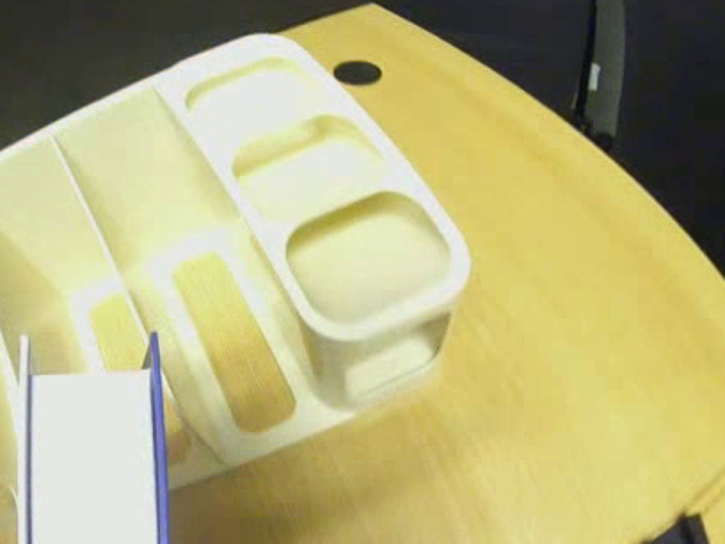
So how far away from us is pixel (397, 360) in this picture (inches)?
14.3 inches

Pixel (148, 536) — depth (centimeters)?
11.2 centimeters

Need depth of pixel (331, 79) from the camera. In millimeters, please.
381 millimeters

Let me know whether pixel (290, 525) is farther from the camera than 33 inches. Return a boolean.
false

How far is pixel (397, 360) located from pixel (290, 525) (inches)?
5.7 inches

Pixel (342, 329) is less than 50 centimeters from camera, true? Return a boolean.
true

